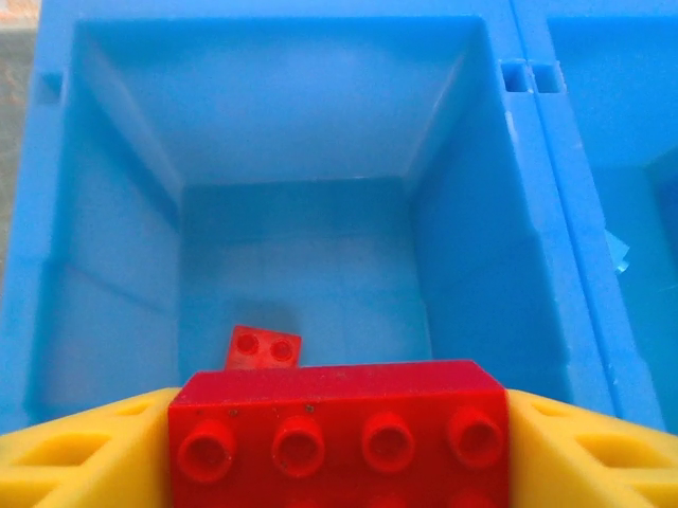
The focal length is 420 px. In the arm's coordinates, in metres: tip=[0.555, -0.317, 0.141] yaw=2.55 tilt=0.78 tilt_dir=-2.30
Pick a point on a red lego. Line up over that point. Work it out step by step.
Red lego: at (336, 422)
Going straight down, the gripper lands at: (339, 409)
Offset right in the image ~ -0.002 m
Offset up in the image ~ -0.002 m
Image right, in the arm's axes = (cos(yaw), sin(yaw)) = (cos(2.55), sin(2.55)) = (-0.830, 0.558)
Image up, in the arm's axes = (-sin(yaw), cos(yaw)) = (-0.558, -0.830)
Move = offset right * image right + offset up * image up = -0.002 * (-0.830, 0.558) + (-0.002) * (-0.558, -0.830) = (0.003, 0.001) m
New position = tip + move = (0.555, -0.317) + (0.003, 0.001) = (0.558, -0.316) m
Length of the move = sqrt(0.003**2 + 0.001**2) = 0.003 m
Lined up before moving (within 0.02 m)? 0.003 < 0.02, so yes
